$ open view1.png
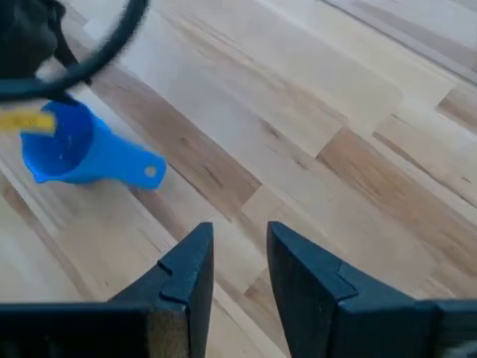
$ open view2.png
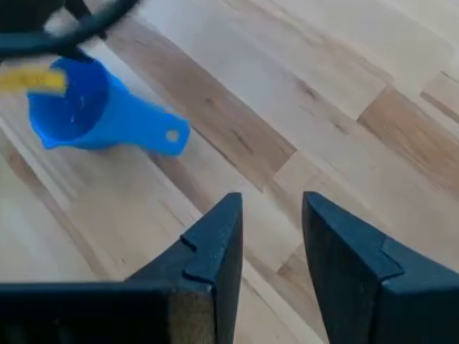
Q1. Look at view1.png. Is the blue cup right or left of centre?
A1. Left.

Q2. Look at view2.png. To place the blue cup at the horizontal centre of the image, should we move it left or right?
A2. Right.

